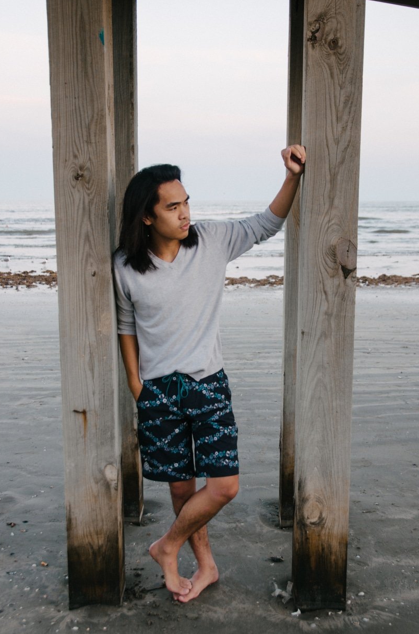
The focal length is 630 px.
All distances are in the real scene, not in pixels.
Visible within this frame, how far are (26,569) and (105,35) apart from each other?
2422 mm

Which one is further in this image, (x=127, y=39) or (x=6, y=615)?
(x=127, y=39)

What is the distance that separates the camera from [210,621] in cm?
263

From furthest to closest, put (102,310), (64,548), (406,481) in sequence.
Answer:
(406,481), (64,548), (102,310)

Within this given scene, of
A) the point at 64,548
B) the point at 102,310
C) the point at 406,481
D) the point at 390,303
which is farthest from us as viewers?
the point at 390,303

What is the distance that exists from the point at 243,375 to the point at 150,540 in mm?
3125

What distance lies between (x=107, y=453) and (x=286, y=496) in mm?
1237

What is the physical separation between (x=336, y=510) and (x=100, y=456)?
1.02m

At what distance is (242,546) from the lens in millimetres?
3244

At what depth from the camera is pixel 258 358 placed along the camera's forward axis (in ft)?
22.7

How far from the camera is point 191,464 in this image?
112 inches

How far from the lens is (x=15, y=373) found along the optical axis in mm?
6332

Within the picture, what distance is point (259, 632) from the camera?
101 inches

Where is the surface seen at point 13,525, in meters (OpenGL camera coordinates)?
(-1.07, -1.13, -3.45)

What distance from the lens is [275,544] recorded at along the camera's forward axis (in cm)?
326

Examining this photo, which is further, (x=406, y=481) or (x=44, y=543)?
(x=406, y=481)

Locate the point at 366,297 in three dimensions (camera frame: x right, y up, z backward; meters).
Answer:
(2.71, 0.33, -10.97)

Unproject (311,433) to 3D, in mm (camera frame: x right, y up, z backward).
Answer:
(427, -488, -2665)

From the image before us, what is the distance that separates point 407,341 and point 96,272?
5862 millimetres

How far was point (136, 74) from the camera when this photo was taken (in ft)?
11.3

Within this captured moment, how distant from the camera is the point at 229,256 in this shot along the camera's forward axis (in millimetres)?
2911

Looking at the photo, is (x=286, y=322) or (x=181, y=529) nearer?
(x=181, y=529)

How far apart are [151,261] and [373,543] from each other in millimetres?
1857
